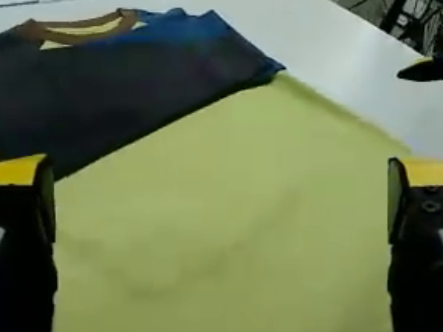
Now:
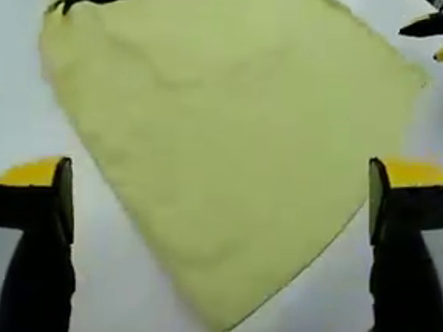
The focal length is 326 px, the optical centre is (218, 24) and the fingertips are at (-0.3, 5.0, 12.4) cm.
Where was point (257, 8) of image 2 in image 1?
[244, 145]
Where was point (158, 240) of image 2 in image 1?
out of view
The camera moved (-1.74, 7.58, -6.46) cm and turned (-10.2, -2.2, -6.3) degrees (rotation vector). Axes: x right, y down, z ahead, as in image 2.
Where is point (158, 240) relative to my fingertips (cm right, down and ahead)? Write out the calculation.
Same point in image 1: out of view, so can't triangulate
Depth by eye ≈ 13.2 cm
Right of the camera ≈ -2.9 cm
Down from the camera ≈ 10.5 cm
Offset = (right, down, depth) - fingertips = (-2.9, 10.5, 13.2) - (-0.3, 5.0, 12.4) = (-2.6, 5.5, 0.8) cm
If I closed now, would that point be between the fingertips? no
